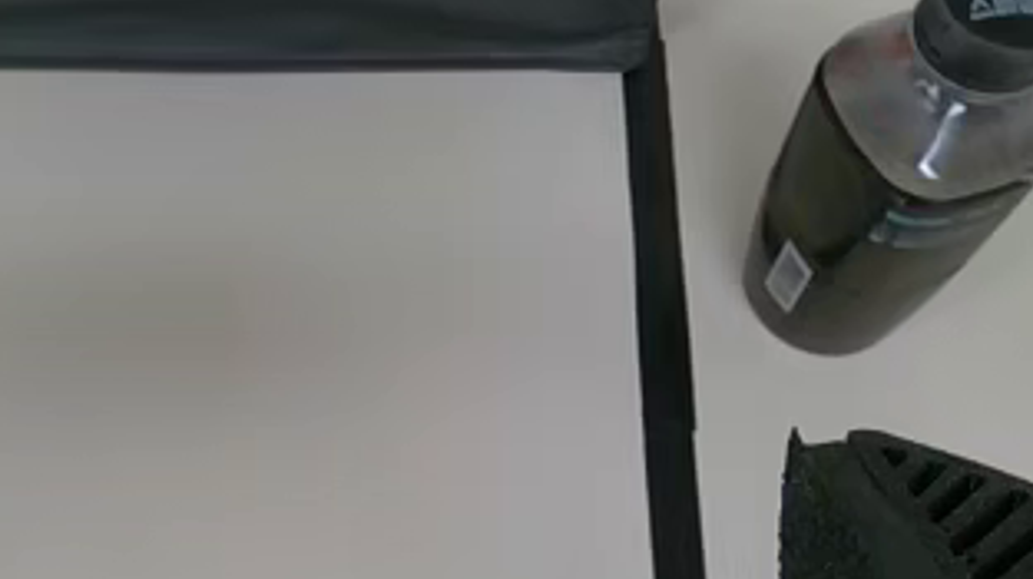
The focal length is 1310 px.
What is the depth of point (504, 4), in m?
0.507
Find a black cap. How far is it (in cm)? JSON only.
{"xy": [1001, 8], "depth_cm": 34.8}
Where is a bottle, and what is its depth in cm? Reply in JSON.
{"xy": [925, 127], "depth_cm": 37.3}
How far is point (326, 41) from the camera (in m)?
0.522
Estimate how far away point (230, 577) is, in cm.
44.1
